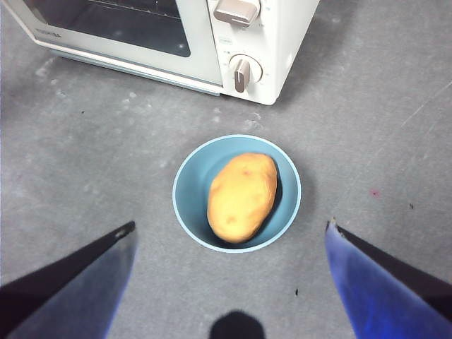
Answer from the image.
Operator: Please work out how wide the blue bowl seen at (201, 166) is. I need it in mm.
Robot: I'd say 121 mm.
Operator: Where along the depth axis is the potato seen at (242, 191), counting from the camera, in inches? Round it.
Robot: Estimated at 12 in.
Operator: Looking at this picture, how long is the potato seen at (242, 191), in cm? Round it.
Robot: Around 9 cm long.
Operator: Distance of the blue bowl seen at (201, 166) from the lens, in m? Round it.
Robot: Depth: 0.34 m.
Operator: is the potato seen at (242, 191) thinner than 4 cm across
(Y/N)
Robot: N
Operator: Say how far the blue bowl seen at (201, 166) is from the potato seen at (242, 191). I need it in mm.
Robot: Somewhere around 64 mm.
